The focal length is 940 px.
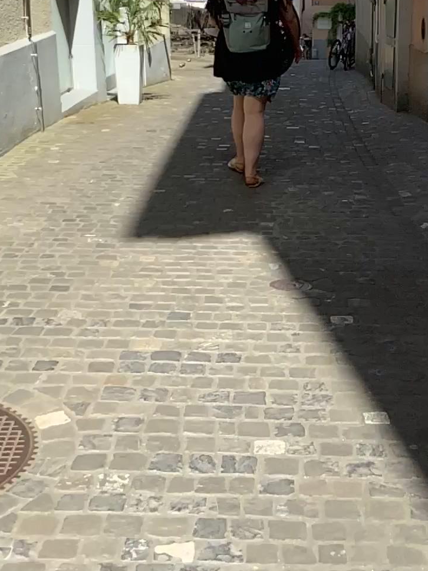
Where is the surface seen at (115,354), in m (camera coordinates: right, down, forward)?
(-0.34, 0.23, 3.34)

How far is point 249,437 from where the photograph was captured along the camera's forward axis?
2746 millimetres

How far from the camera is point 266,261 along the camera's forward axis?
4400 mm

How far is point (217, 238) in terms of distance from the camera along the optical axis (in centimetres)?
473

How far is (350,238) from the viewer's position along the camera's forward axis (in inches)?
189

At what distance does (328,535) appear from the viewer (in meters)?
2.29

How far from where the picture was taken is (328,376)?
10.4ft

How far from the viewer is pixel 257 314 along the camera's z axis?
12.2 ft

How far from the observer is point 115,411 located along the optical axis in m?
2.92

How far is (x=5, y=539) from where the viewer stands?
7.45 ft
